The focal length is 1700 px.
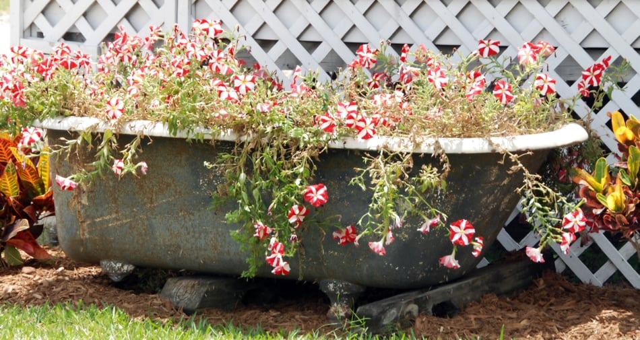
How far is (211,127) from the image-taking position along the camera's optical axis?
17.4 feet

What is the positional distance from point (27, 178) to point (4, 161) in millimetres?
123

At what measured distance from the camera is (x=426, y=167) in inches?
192

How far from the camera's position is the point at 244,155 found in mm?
5211

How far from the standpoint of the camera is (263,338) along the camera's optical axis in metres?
5.21

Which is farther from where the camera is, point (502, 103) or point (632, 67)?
point (632, 67)

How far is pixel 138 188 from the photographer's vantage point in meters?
5.84

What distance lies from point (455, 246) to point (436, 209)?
0.64ft

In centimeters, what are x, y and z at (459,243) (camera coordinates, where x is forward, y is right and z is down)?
(484, 40, 21)

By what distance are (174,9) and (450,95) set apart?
264cm

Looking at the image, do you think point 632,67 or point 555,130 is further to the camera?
point 632,67

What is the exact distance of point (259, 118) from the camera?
17.0ft

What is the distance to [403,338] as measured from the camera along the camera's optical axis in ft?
16.4

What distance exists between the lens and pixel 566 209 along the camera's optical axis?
5.21 meters

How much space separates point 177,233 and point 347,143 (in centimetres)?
103

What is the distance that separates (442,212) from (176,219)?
1.07 meters

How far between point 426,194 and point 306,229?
0.52 m

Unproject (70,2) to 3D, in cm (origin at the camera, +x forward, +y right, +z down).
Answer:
(834, -122, -82)

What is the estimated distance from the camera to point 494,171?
5.15 meters

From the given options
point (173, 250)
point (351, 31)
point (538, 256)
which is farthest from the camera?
point (351, 31)

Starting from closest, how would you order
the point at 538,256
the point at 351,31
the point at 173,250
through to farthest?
1. the point at 538,256
2. the point at 173,250
3. the point at 351,31

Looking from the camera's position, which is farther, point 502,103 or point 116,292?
point 116,292

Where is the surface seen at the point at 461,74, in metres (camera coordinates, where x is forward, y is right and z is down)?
(5.62, 0.47, -0.32)
